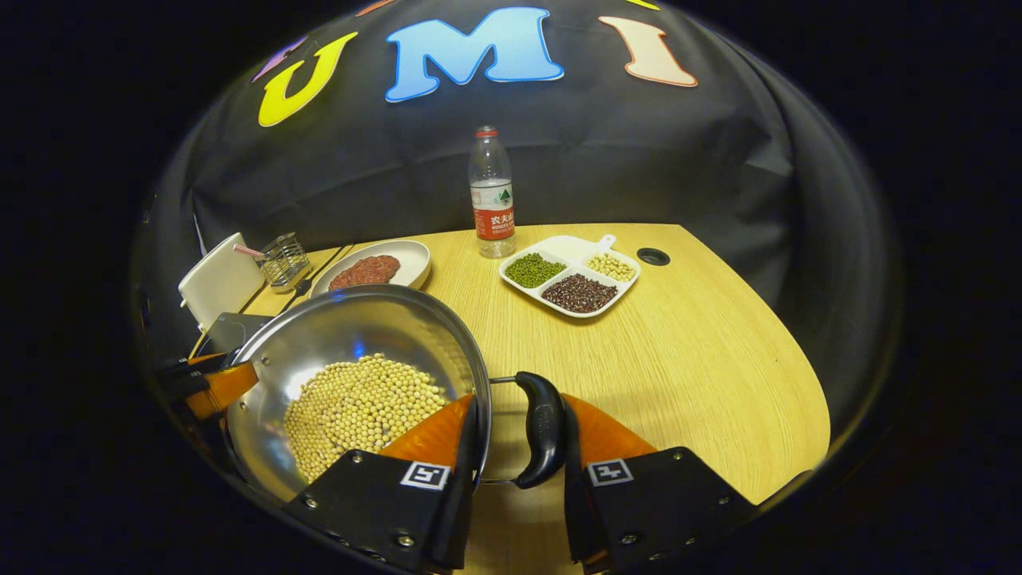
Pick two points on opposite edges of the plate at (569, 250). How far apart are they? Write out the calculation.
Physical size ~ 17.9 cm
Edge pixels: (501, 277), (639, 275)
Size in the image = sqrt((639 - 501)**2 + (277 - 275)**2) = 138 px
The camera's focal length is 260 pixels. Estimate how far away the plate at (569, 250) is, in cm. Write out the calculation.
Depth = focal length * physical size / size in the image = 260 * 17.9 / 138 = 33.7 cm
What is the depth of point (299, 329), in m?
0.205
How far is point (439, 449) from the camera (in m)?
0.084
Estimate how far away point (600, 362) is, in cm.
21.8
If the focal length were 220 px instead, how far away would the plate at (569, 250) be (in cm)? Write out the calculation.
Depth = focal length * physical size / size in the image = 220 * 17.9 / 138 = 28.5 cm
